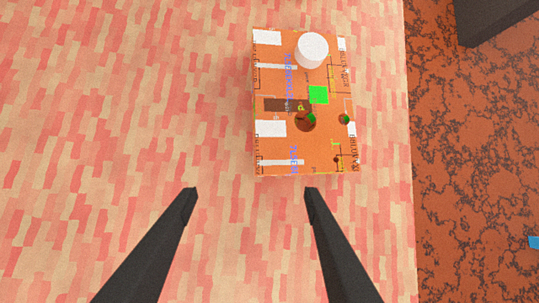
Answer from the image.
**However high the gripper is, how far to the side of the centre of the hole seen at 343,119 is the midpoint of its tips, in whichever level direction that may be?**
5.5in

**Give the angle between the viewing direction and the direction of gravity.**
14 deg

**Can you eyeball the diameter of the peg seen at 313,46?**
1.4in

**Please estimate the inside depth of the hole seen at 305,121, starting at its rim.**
0.9in

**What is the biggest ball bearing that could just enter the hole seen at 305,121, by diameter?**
1.0in

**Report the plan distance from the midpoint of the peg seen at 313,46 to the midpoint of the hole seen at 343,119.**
3.5in

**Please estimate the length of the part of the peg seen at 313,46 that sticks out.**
0.6in

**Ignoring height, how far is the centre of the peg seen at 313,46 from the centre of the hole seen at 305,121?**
3.4in

